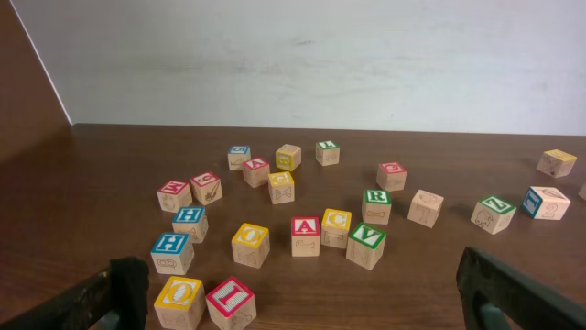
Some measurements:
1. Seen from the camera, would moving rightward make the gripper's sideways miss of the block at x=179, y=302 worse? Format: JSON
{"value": "yes"}
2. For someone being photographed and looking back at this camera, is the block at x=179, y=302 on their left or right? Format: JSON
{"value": "right"}
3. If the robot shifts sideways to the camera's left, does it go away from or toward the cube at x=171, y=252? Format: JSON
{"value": "toward"}
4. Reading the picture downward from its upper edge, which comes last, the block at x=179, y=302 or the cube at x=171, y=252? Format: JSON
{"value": "the block"}
